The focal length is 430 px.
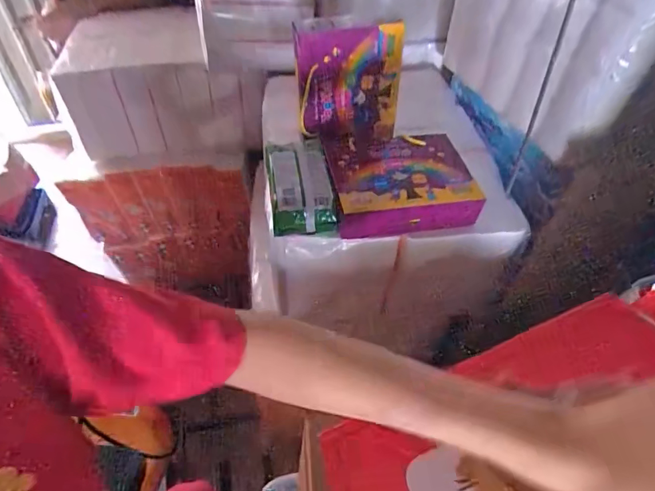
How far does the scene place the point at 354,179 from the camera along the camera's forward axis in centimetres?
80.4

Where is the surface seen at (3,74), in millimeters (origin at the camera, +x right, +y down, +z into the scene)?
(-1637, -864, 2124)

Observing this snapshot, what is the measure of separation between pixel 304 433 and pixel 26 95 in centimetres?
227.2

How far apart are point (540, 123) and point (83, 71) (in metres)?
1.169

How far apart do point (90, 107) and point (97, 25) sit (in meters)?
0.242

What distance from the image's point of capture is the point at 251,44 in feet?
3.604

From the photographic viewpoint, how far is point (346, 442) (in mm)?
907

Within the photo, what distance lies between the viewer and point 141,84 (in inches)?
47.89

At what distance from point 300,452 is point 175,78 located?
0.999 m

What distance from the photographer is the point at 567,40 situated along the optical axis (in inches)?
29.71

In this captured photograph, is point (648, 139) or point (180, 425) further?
point (180, 425)

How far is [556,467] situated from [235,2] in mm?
1066

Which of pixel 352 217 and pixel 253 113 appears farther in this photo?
pixel 253 113

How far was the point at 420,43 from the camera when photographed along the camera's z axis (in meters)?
1.187

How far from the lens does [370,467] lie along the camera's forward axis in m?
0.884

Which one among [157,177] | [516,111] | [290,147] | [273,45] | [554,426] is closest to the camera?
[554,426]

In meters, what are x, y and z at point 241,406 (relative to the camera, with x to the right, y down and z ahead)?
(-0.184, 0.345, 0.924)

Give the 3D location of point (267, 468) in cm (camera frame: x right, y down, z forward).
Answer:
(-12.4, 46.0, 89.2)

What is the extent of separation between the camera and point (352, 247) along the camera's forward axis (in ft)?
2.609

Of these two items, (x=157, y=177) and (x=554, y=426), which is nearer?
(x=554, y=426)

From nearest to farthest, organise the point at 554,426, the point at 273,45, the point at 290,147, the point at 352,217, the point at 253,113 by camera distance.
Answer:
the point at 554,426 → the point at 352,217 → the point at 290,147 → the point at 273,45 → the point at 253,113

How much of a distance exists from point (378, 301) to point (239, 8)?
2.434ft

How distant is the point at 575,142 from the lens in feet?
2.644
